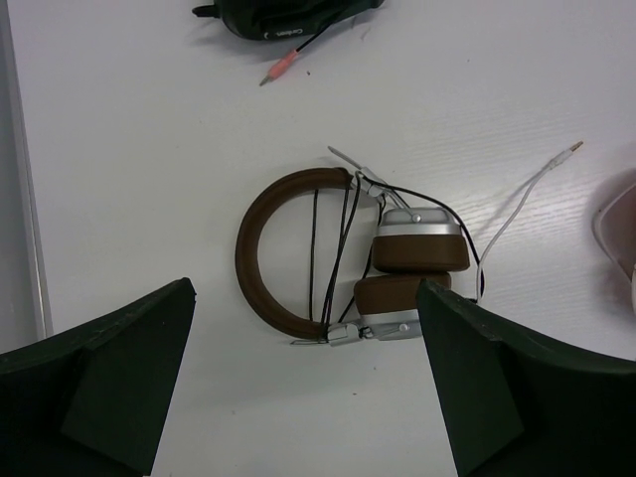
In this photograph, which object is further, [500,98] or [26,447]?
[500,98]

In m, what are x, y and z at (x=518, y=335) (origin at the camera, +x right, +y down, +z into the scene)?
(0.045, 0.022, 0.088)

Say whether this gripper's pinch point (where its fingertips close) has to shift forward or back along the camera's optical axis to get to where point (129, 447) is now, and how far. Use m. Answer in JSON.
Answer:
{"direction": "back", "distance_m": 0.050}

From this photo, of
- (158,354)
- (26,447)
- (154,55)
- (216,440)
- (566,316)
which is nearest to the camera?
(26,447)

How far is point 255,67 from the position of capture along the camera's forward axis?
1.217 ft

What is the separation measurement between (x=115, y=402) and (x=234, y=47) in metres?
0.362

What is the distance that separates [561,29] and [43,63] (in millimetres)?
505

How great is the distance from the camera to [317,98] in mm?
362

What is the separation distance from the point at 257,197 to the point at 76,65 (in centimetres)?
25.3

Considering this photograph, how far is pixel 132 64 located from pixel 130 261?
19.9 cm

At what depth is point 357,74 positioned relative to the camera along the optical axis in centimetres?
35.8

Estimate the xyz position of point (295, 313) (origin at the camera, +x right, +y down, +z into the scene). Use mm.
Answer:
(-24, 68, 354)

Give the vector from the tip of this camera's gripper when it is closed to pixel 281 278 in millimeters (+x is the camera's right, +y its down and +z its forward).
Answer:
(-30, 18, 207)

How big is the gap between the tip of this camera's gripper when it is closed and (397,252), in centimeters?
14.2

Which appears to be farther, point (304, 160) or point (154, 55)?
point (154, 55)

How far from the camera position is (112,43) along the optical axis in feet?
1.288

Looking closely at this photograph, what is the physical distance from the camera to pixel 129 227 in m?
0.380

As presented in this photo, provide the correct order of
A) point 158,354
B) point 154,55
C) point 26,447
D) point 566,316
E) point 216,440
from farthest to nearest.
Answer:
point 154,55 > point 216,440 > point 566,316 > point 158,354 > point 26,447

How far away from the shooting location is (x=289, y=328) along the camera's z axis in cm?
32.5

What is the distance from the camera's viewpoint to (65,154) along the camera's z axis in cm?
39.4

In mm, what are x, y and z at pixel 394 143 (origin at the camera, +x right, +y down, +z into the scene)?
(65, -86, 351)

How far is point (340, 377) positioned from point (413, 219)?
0.525 feet

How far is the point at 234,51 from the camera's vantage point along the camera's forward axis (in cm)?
37.5

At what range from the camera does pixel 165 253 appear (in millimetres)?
374

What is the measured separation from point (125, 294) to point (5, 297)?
18.5 centimetres

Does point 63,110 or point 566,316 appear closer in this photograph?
point 566,316

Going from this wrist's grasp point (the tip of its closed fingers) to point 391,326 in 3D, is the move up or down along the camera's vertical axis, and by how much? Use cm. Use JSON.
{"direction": "down", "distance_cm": 4.4}
